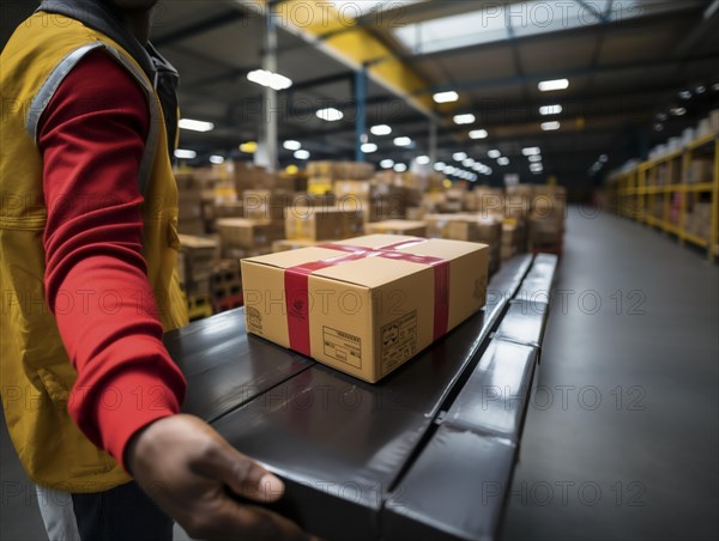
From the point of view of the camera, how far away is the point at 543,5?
7262 millimetres

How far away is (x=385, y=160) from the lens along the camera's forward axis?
2645 centimetres

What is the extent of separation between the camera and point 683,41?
8.34 metres

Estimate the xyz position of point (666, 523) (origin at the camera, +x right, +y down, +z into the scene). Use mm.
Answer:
(1221, 1007, 1545)

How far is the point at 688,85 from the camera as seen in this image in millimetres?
10797

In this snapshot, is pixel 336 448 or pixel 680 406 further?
pixel 680 406

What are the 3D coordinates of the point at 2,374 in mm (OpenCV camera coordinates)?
(-707, 206, 771)

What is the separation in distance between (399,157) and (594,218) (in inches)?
473

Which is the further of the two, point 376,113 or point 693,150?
point 376,113

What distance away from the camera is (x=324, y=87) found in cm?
1110

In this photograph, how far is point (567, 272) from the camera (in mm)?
6055

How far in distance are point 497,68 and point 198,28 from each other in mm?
7823

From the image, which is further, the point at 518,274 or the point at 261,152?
the point at 261,152

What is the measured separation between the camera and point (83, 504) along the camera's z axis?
842 mm

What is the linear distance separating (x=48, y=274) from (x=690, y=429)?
289 centimetres

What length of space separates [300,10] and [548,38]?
17.3 ft

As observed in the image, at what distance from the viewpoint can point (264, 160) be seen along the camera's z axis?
7.77 meters

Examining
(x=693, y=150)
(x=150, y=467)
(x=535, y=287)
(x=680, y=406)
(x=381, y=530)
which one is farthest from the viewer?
(x=693, y=150)

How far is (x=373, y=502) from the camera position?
0.52m

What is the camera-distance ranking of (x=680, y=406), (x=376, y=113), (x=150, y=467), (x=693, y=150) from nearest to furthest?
(x=150, y=467)
(x=680, y=406)
(x=693, y=150)
(x=376, y=113)

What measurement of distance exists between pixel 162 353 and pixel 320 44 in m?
8.76

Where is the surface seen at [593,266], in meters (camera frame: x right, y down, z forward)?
(3.89, -0.07, 6.45)

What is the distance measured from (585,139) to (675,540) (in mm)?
25811
